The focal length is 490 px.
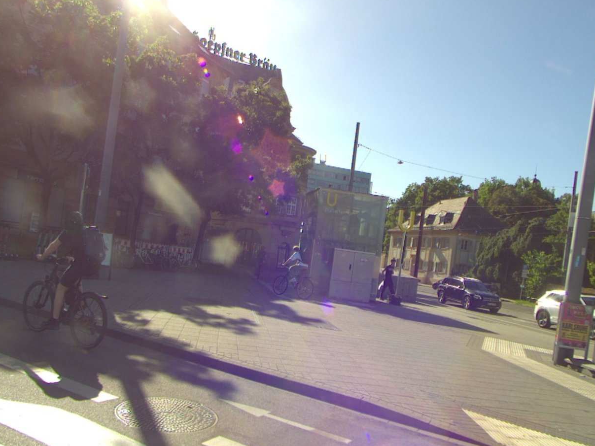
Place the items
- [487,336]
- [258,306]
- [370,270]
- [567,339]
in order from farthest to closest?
[370,270] → [487,336] → [258,306] → [567,339]

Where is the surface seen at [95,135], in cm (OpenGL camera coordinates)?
(-926, 385, -2222)

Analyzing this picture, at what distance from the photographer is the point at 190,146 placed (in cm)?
3137

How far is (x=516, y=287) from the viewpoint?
52008mm

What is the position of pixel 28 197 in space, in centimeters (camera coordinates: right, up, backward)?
(-1519, 139, -2708)

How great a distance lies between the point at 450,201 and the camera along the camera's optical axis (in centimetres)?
7517

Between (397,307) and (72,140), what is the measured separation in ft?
52.7

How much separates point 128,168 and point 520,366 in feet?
66.2

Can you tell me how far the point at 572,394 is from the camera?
291 inches

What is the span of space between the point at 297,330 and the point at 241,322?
1.12 m

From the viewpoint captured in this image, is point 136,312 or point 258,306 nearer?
point 136,312

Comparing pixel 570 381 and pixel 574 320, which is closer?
pixel 570 381

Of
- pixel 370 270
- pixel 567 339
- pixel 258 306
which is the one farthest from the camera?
pixel 370 270

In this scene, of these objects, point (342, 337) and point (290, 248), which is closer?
point (342, 337)

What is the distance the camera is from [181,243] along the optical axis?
3432 cm

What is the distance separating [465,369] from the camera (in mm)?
8002

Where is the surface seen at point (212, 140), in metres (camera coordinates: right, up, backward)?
(-5.02, 4.66, -28.91)

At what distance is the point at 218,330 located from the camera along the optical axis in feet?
27.0

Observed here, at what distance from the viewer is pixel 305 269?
15749 mm

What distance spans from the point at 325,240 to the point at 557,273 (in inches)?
1519

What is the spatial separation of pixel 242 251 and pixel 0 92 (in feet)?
115

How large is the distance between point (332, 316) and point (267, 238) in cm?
3730

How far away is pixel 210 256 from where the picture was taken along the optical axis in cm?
3468
